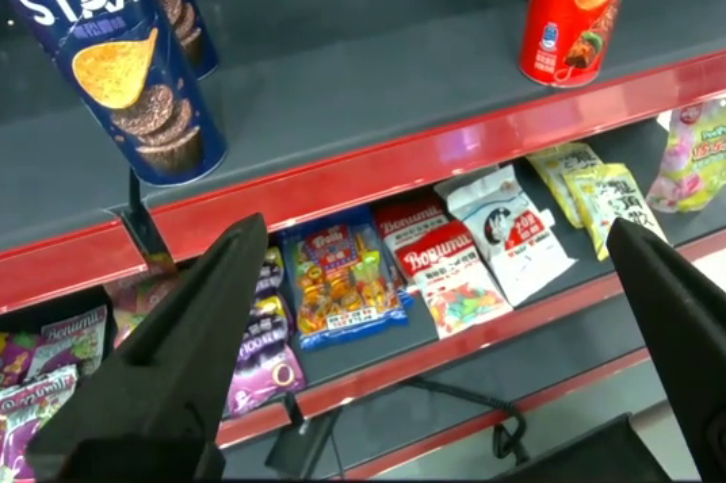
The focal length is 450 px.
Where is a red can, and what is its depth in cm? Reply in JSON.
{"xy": [568, 27], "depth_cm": 31.3}
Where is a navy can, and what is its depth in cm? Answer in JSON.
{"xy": [107, 39], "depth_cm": 22.8}
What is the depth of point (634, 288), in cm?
11.5
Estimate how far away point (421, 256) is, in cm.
70.0
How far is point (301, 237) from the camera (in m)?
0.726
